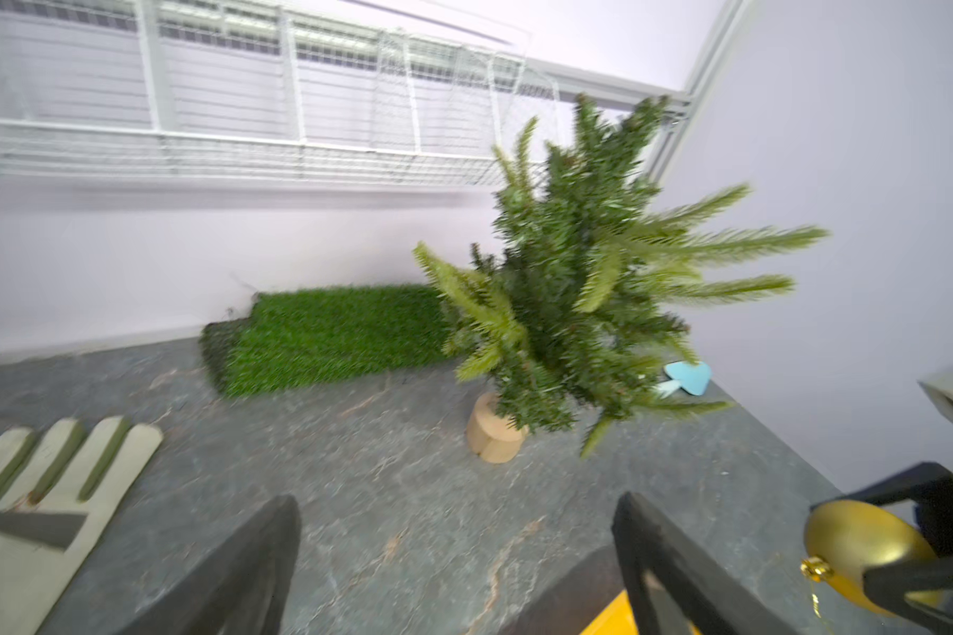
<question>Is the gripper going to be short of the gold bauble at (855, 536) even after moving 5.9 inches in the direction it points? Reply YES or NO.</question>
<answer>NO</answer>
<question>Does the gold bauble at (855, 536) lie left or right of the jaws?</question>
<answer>Right, I think.</answer>
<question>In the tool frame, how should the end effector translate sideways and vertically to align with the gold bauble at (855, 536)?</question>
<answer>Go 9.1 inches to the right and 4.3 inches down.</answer>
